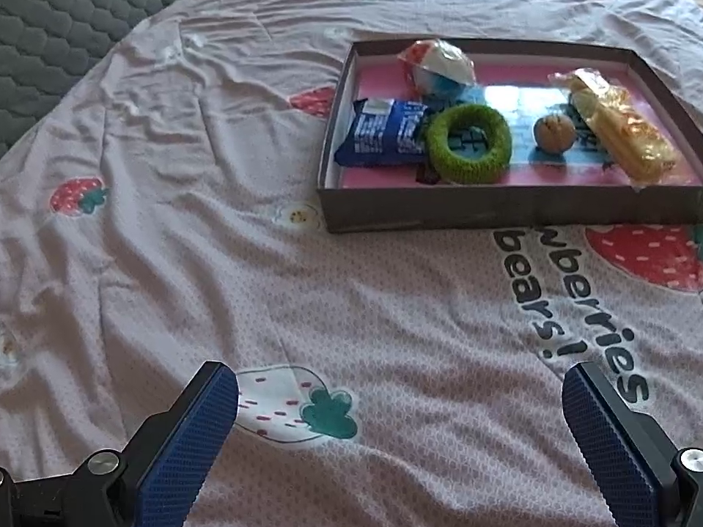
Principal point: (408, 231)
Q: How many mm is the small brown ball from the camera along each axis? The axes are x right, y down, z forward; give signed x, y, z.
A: (115, -83, 325)
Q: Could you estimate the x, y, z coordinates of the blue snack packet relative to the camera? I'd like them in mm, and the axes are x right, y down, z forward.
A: (-13, -85, 334)
